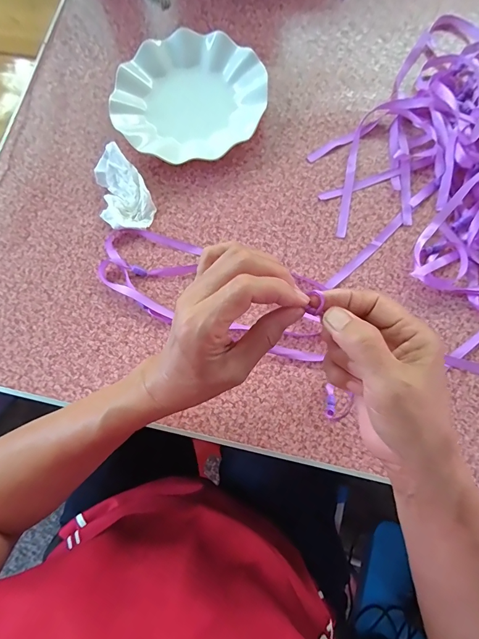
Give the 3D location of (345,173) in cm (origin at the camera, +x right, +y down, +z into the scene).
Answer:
(12.6, -17.3, 41.8)

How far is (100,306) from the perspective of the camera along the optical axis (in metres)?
0.392

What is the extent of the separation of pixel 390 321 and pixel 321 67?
391mm

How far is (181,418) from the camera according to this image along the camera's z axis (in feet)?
1.178

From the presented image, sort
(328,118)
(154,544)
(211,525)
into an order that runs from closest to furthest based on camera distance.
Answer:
(154,544) < (211,525) < (328,118)

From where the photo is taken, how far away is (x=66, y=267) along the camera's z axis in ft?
1.327

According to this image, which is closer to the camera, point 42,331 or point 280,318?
point 280,318

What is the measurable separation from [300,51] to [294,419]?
0.462 metres

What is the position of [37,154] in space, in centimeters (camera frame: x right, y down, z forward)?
(-24.8, -20.2, 43.3)

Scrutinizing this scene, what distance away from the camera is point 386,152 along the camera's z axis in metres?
0.423

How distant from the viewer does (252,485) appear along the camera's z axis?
1.577ft

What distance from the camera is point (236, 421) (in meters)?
0.357

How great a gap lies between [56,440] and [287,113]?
438mm

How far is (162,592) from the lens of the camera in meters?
0.248

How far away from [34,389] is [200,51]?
446 mm

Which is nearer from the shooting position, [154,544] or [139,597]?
[139,597]

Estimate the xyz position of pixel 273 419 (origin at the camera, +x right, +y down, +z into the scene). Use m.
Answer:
(0.035, 0.101, 0.357)

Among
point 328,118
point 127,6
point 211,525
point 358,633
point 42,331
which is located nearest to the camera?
point 211,525

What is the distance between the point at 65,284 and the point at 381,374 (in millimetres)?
349

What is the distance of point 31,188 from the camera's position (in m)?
0.427

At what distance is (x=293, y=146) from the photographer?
428 millimetres
